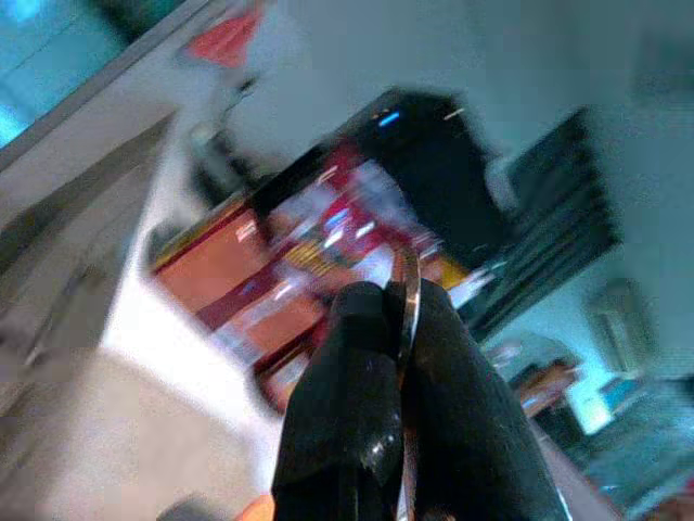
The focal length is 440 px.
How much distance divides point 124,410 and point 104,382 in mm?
26

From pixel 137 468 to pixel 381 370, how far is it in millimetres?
288

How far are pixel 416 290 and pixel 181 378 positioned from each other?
0.39m

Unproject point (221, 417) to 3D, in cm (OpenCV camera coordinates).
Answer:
(-13.0, 15.6, 43.7)

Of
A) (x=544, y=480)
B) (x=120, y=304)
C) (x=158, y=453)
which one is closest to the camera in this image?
(x=544, y=480)

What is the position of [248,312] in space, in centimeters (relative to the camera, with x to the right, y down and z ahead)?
(-11.6, 5.7, 49.4)

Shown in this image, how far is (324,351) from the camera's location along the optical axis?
0.07 metres

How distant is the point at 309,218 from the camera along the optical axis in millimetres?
493

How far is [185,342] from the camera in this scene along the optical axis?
1.561 ft

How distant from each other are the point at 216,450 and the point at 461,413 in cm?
37.9

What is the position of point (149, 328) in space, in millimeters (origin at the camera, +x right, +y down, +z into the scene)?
(-198, 66, 426)

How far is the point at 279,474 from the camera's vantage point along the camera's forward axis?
0.06 m

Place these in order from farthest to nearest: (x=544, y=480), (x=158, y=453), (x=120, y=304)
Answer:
(x=120, y=304) → (x=158, y=453) → (x=544, y=480)

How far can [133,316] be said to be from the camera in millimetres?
419

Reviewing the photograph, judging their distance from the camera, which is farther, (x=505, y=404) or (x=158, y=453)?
(x=158, y=453)

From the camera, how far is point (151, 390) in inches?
14.13

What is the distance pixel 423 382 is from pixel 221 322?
0.46 meters

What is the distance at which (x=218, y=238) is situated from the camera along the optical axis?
46.0 centimetres

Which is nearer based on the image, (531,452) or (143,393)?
(531,452)

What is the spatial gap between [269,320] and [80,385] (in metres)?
0.23

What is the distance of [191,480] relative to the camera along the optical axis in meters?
0.33

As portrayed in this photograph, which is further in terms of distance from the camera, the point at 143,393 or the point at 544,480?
the point at 143,393

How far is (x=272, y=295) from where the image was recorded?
0.50 meters
